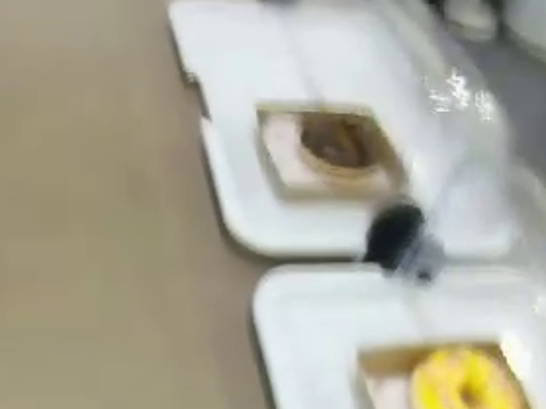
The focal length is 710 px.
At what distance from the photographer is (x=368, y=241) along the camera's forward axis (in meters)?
0.64

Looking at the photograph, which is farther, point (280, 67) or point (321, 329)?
point (280, 67)

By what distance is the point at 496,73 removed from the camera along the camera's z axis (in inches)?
122.57

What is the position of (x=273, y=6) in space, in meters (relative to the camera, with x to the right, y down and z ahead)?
(0.005, -0.274, 0.961)

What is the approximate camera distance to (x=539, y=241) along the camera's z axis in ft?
1.52

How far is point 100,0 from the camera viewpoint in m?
0.95

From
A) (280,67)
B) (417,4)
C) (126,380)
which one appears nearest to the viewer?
(126,380)

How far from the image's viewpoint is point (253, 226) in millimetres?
644

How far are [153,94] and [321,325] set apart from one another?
1.174ft

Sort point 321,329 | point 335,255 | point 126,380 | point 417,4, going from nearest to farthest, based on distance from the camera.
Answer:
point 126,380 < point 321,329 < point 335,255 < point 417,4

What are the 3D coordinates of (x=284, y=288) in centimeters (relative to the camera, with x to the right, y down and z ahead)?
(1.0, 7.0, 59.6)

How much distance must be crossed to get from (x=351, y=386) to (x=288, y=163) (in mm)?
272

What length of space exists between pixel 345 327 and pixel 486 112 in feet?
0.71

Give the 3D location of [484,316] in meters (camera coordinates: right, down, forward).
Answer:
(0.200, 0.099, 0.644)

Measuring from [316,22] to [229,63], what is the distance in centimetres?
17.7

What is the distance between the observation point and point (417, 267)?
615mm

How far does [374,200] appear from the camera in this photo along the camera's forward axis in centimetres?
71.9

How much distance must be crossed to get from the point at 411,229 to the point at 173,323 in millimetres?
224

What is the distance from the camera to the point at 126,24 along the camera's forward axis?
0.92 metres

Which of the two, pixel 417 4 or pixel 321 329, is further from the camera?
pixel 417 4

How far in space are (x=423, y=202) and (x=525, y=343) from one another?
194mm

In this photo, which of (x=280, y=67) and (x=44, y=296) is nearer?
(x=44, y=296)

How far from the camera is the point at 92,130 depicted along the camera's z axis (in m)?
0.74
